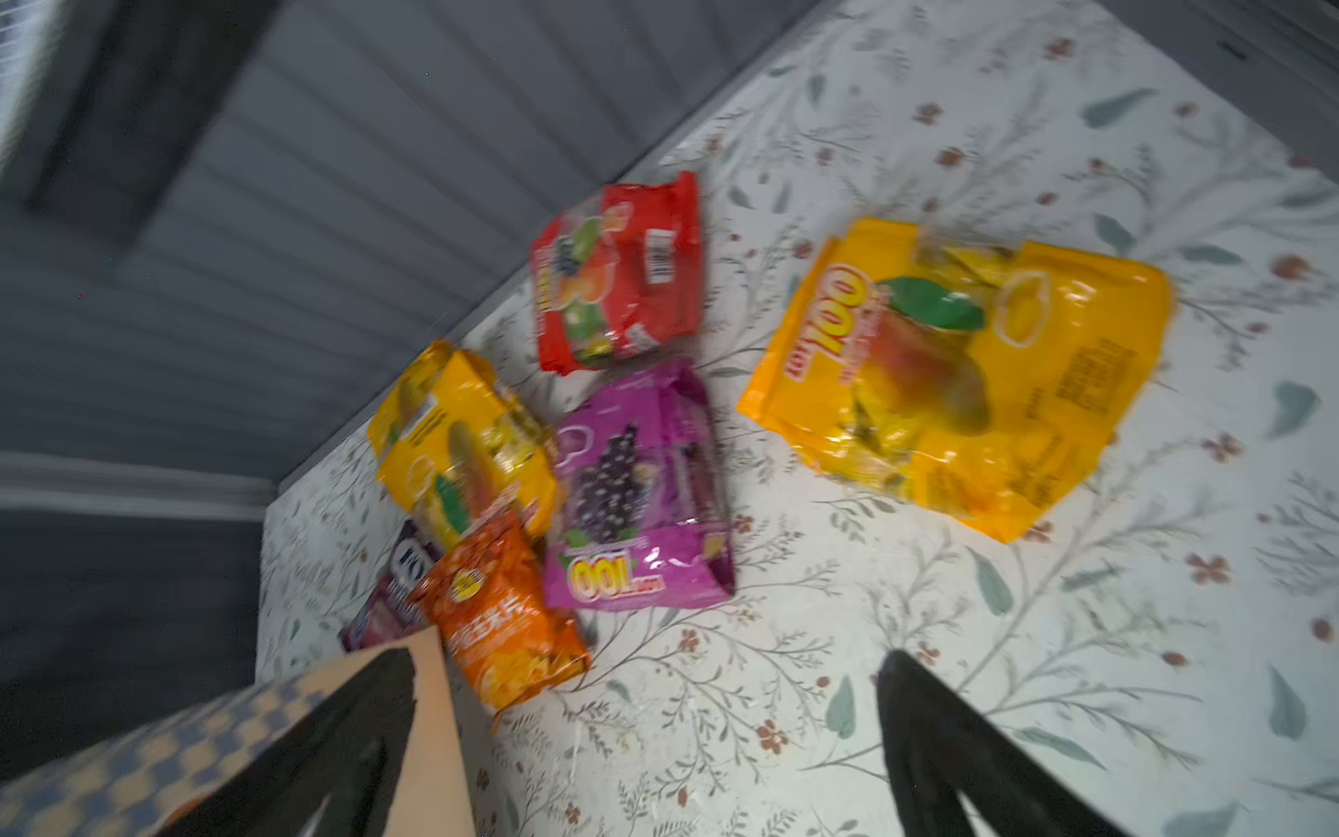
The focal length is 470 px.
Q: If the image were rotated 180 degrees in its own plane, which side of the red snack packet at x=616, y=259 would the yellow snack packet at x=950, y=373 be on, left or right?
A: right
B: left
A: B
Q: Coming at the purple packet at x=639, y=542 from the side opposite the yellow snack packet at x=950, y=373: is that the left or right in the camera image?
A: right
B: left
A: B
